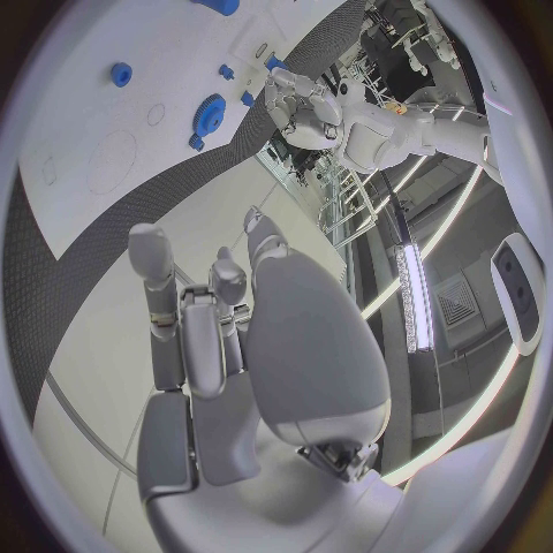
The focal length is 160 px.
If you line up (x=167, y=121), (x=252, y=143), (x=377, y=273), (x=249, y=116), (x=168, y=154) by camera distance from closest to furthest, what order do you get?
(x=167, y=121), (x=168, y=154), (x=249, y=116), (x=252, y=143), (x=377, y=273)

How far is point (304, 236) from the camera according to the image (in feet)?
5.06

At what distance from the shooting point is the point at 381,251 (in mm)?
2798

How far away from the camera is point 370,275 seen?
2.89 meters

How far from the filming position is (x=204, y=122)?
0.604ft

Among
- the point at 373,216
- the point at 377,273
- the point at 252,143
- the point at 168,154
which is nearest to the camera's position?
the point at 168,154

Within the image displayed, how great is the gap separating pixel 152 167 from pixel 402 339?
3.19m

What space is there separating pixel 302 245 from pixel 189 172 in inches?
52.40

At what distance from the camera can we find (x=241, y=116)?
0.963ft

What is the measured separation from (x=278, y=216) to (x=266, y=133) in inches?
32.10

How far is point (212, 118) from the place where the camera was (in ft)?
0.60

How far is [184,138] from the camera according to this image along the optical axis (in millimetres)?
191

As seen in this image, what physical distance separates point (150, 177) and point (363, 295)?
344.5 cm

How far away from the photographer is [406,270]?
1.784 ft

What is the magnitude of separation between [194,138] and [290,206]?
1.32 m

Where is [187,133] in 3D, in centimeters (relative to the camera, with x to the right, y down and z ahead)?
(-13.3, -18.1, 18.5)

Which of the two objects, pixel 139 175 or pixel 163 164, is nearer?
pixel 139 175

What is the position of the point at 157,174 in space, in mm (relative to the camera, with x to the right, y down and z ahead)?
(-187, -134, 195)

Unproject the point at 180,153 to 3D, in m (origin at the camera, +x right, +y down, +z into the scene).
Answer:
(-0.159, -0.171, 0.212)

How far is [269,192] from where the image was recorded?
1322mm

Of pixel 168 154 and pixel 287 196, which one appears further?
pixel 287 196

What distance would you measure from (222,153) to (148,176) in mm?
270

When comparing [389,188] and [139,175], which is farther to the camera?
[389,188]
